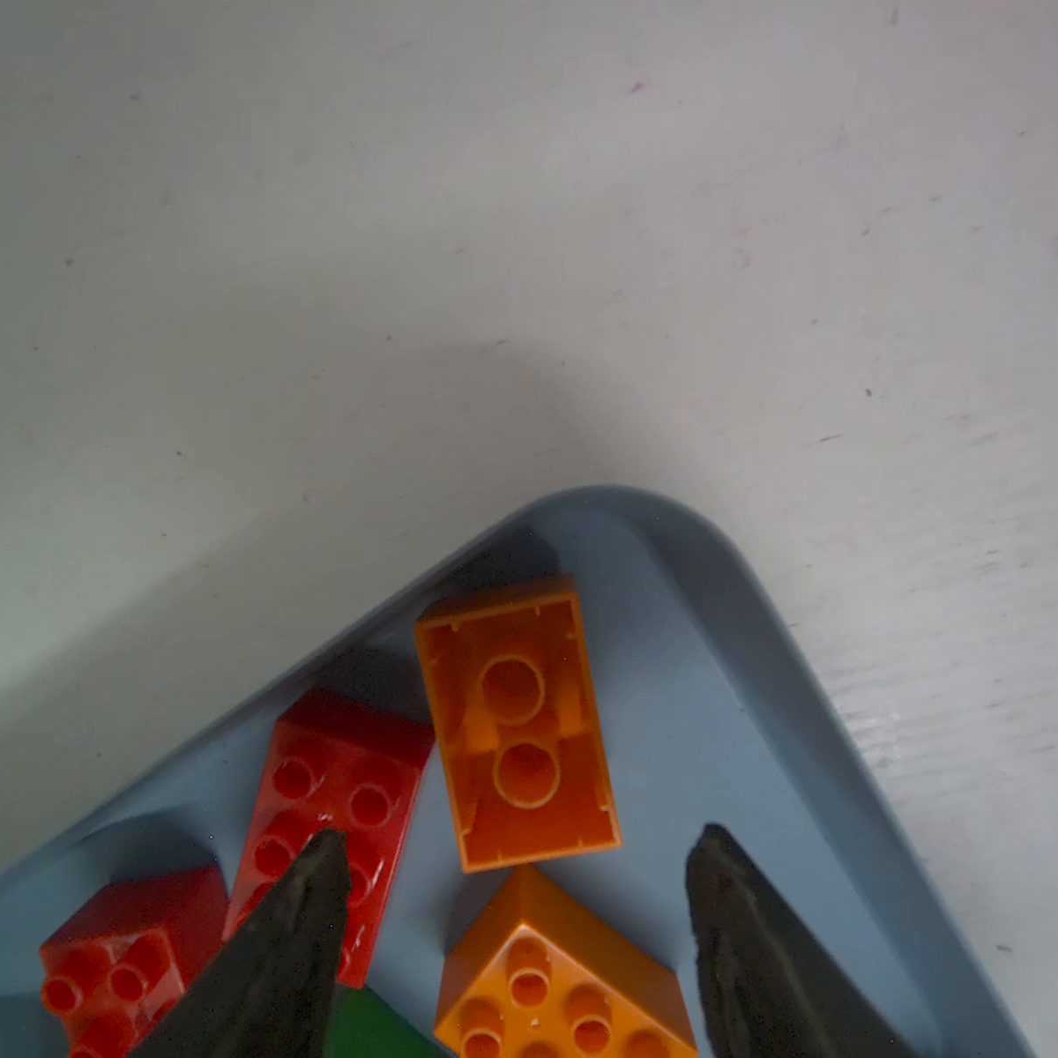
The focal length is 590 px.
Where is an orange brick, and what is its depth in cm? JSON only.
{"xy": [501, 644], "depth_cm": 11.5}
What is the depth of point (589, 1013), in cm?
12.3
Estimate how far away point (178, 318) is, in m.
0.13
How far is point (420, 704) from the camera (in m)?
0.14
